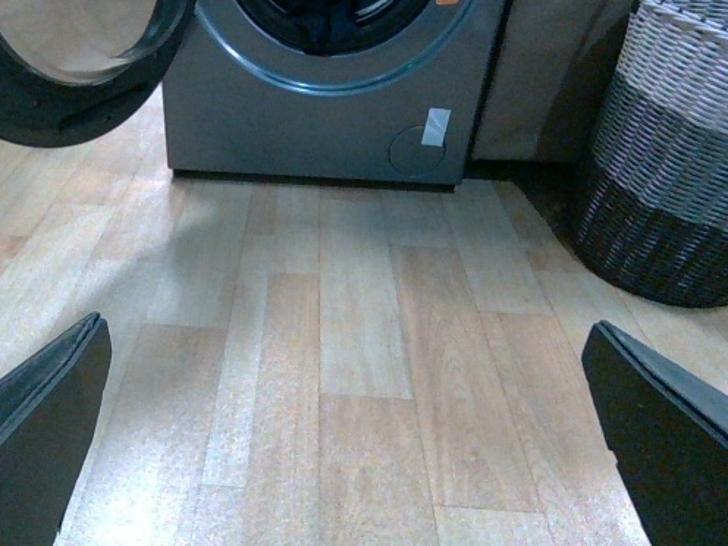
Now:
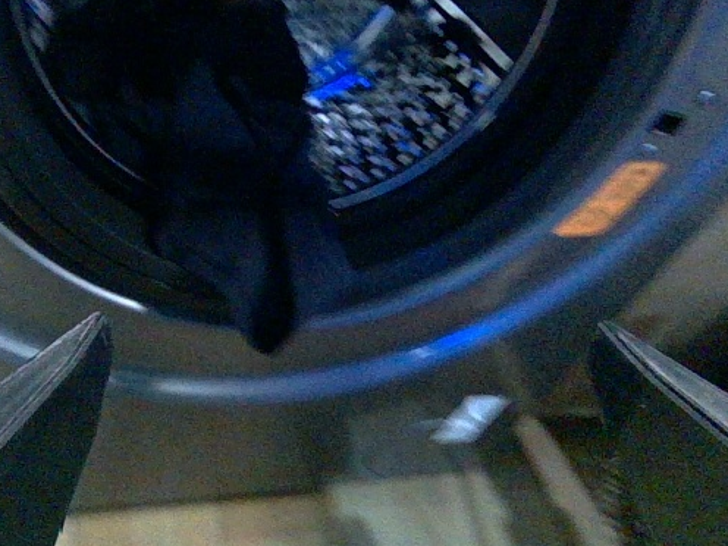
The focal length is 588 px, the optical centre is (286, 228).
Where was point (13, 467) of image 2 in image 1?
on the gripper
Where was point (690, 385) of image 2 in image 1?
on the gripper
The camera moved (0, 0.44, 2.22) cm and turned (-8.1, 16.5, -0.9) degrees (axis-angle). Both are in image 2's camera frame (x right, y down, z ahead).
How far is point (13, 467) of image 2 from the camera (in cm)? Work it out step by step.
Match in image 1: it moves with the camera, so can't triangulate
Estimated depth ~ 7.1 cm
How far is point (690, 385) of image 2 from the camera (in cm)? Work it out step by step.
Match in image 1: it moves with the camera, so can't triangulate
Estimated depth ~ 8.1 cm
